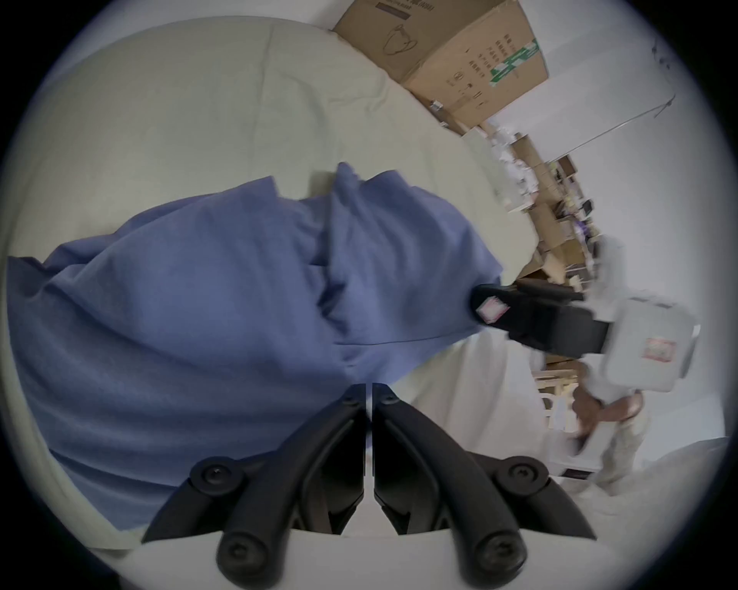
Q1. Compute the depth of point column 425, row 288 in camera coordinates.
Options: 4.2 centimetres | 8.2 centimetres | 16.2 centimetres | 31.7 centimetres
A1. 16.2 centimetres

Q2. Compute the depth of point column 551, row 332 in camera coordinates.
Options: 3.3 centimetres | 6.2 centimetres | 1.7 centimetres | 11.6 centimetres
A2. 11.6 centimetres

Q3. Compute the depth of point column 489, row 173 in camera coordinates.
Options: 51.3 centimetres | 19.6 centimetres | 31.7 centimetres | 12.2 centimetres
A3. 51.3 centimetres

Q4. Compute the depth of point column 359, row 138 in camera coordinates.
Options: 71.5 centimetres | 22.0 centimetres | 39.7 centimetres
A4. 22.0 centimetres

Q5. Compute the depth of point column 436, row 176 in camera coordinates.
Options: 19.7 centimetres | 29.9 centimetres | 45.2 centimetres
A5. 29.9 centimetres

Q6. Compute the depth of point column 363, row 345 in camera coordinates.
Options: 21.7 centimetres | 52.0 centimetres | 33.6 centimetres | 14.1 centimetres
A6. 14.1 centimetres

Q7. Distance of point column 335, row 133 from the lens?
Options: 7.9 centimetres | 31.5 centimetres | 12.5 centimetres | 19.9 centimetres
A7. 19.9 centimetres

